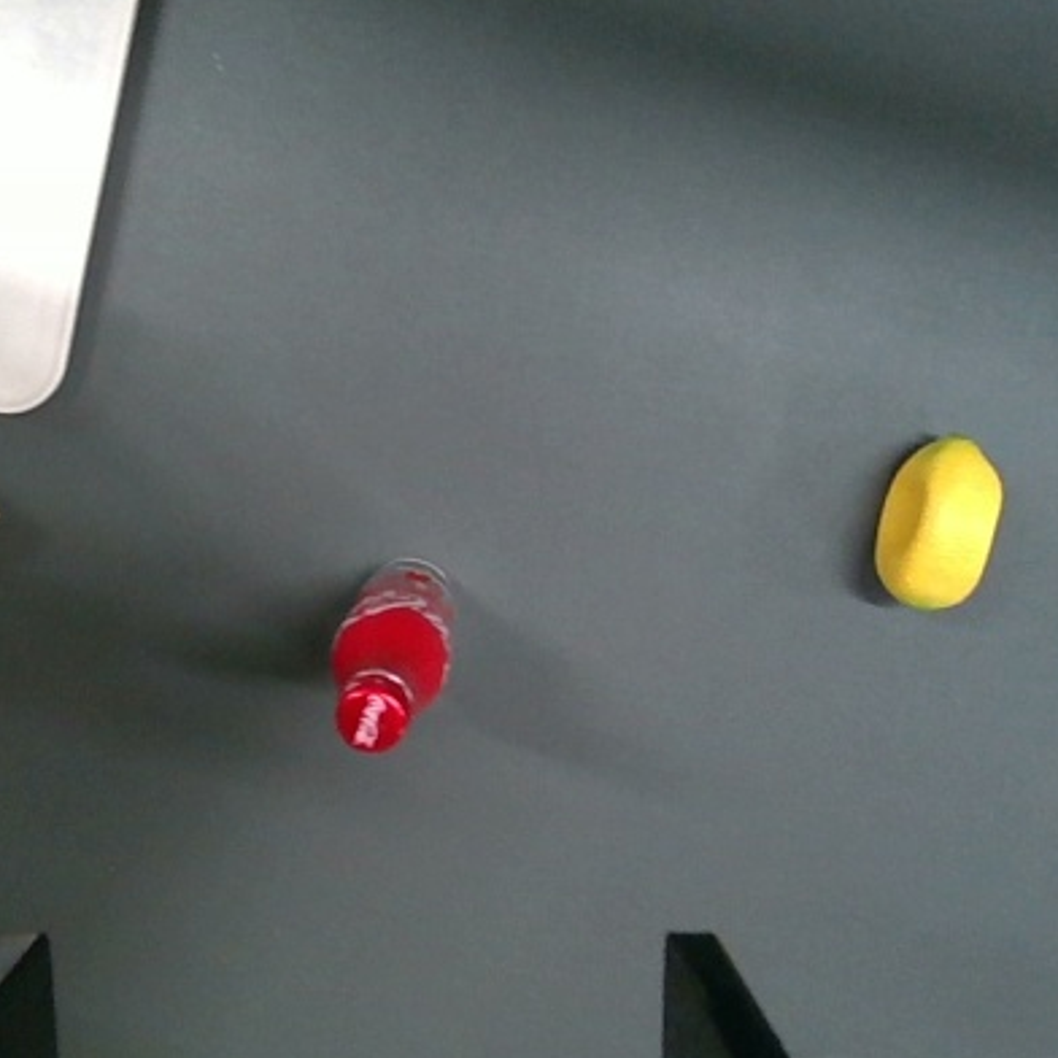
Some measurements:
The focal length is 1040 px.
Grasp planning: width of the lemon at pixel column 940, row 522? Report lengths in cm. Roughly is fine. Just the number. 5
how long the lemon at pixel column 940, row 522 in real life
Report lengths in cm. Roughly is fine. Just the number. 9
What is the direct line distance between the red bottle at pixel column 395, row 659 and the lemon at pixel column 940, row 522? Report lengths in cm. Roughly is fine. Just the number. 28
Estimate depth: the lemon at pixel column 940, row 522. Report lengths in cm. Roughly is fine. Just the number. 50
